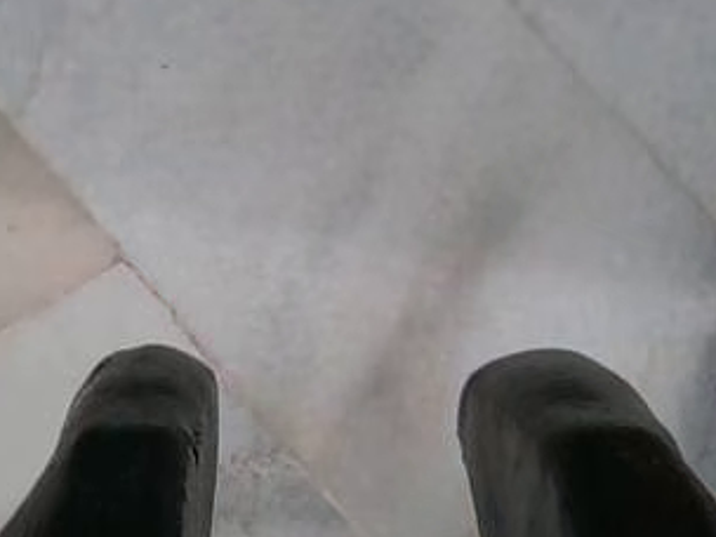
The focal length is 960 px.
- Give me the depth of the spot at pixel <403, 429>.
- Approx. 62.2 centimetres
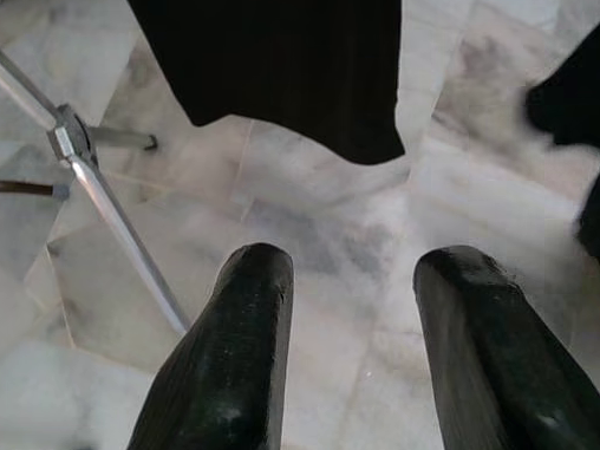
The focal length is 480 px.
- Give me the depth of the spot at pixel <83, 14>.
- Approx. 107.2 centimetres
